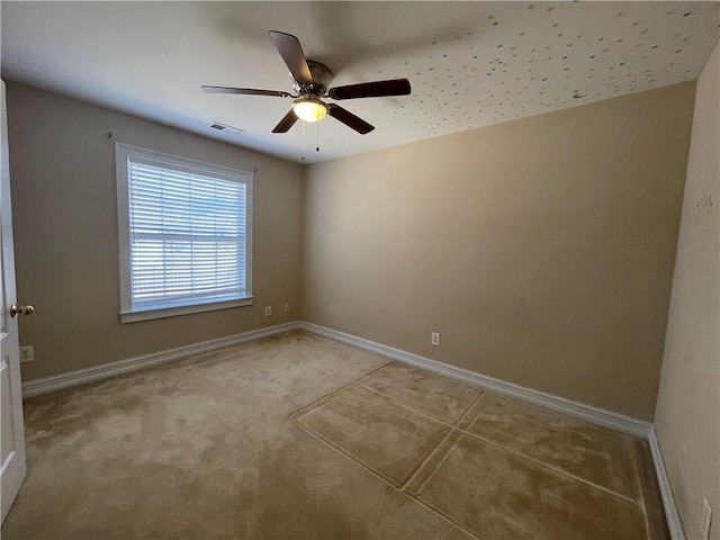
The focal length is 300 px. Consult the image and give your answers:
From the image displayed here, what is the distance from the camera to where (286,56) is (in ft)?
4.53

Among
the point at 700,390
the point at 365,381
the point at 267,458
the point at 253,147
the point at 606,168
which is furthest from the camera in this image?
the point at 253,147

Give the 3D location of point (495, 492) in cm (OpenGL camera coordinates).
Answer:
(71, -117, -158)

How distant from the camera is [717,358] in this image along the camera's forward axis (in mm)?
1196

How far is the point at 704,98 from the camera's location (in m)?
1.68

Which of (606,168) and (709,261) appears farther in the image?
(606,168)

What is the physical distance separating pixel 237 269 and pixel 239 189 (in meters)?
0.97

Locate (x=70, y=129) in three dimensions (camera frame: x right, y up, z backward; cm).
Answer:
(-233, 113, -241)

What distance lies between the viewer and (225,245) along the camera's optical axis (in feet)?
11.7

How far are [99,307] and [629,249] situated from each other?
4.24 m

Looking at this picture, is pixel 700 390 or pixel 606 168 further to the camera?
pixel 606 168

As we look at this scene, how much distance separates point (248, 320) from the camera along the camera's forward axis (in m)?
3.80

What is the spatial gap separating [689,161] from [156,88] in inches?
140

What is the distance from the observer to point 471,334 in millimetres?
2828

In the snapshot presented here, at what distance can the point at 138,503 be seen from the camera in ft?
4.74

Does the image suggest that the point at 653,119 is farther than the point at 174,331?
No

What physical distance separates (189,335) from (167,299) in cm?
46

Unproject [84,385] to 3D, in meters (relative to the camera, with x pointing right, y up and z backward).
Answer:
(-2.33, -0.98, -2.54)

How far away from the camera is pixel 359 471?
66.7 inches

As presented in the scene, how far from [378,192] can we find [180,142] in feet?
6.90

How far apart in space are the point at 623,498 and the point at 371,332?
2430mm

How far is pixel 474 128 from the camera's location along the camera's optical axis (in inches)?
106

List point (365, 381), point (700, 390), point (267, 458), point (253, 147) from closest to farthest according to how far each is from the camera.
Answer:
point (700, 390)
point (267, 458)
point (365, 381)
point (253, 147)
